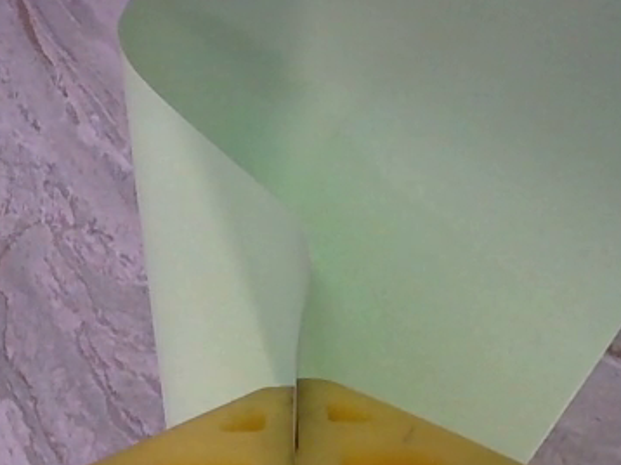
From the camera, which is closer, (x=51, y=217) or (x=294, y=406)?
(x=294, y=406)

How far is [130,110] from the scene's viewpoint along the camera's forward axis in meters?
0.13

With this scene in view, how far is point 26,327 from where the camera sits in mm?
149

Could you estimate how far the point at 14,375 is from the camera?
0.15m

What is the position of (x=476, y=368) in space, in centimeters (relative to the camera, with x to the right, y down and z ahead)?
(2.5, 2.0, 10.6)

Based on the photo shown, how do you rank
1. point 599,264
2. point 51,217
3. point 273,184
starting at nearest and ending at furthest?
point 599,264 < point 273,184 < point 51,217

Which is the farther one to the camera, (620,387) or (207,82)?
(207,82)

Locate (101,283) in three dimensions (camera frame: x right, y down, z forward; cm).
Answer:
(-4.3, 1.0, 13.9)

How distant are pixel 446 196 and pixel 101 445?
87mm

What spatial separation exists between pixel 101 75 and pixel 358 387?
0.265 ft

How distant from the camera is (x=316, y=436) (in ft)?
0.26

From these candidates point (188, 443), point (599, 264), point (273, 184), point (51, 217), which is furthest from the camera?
point (51, 217)

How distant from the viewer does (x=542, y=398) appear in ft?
0.34

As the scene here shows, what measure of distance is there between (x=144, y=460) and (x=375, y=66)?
2.72 inches

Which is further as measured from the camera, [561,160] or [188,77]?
[188,77]

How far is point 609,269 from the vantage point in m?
0.10

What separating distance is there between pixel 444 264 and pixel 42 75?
0.10 metres

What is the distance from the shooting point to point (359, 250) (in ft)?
0.37

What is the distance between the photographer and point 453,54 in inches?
4.09

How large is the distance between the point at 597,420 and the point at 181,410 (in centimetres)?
7.3

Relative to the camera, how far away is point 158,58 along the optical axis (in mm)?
131

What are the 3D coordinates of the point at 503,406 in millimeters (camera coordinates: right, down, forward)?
(29, 26, 105)
